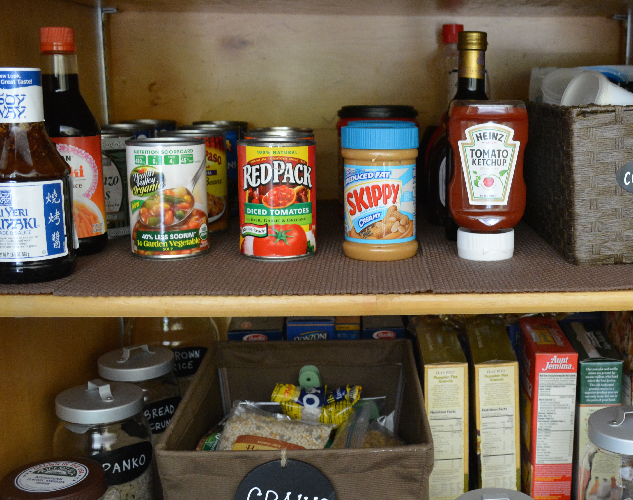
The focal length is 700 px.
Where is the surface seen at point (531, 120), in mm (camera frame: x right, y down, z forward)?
(320, -194, 1030)

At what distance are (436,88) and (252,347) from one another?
0.56 metres

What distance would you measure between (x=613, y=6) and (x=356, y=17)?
0.42 meters

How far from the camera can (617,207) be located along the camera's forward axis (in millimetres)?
833

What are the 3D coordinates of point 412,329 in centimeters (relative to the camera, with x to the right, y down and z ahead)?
(16, 14, 118)

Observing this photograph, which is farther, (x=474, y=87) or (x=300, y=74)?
(x=300, y=74)

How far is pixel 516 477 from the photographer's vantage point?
1042mm

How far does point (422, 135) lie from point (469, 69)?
0.30m

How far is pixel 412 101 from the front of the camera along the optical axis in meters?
1.25

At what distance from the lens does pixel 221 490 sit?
838mm

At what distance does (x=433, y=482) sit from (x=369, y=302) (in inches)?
16.5

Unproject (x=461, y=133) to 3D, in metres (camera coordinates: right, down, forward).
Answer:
(0.18, -0.14, 0.86)

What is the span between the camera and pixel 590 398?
1.02 m

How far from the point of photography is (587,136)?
821 mm

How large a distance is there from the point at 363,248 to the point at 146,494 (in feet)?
1.67

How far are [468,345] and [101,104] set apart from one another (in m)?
0.75

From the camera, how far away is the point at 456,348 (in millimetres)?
1059

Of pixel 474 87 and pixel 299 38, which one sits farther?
pixel 299 38

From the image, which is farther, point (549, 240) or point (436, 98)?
point (436, 98)

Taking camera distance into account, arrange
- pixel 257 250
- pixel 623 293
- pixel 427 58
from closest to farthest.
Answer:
pixel 623 293 → pixel 257 250 → pixel 427 58

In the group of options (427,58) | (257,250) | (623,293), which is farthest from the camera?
(427,58)

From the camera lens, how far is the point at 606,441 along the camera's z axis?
871mm

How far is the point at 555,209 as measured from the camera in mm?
913
